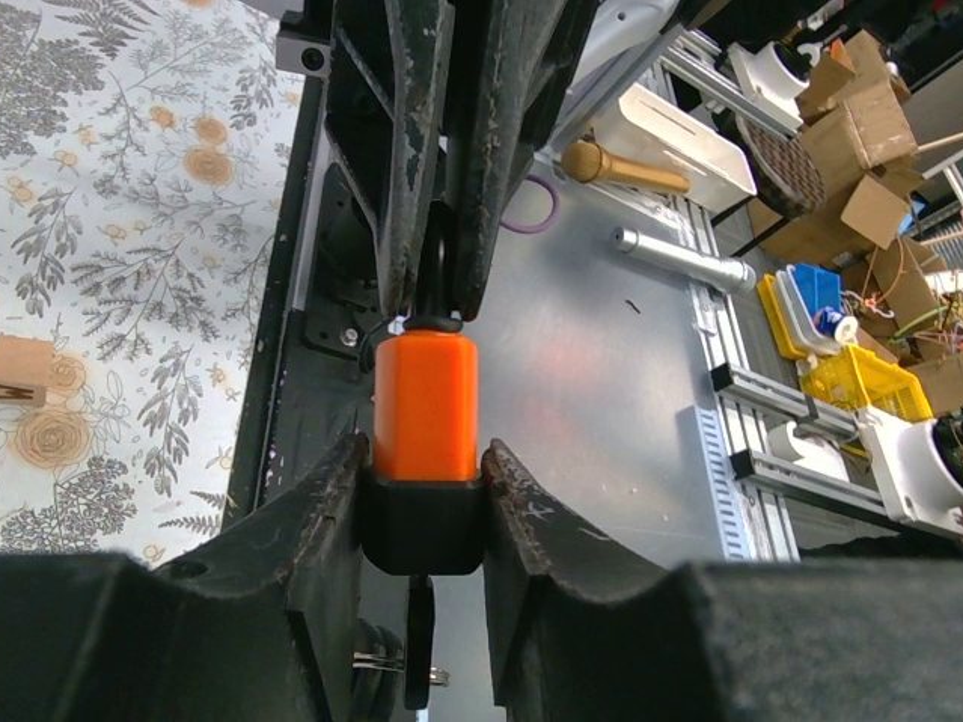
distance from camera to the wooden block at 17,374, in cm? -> 36.3 cm
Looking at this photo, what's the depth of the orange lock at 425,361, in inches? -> 4.6 in
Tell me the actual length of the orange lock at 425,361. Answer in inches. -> 1.1 in
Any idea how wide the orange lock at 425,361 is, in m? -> 0.018 m
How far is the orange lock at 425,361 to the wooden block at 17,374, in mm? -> 339 mm
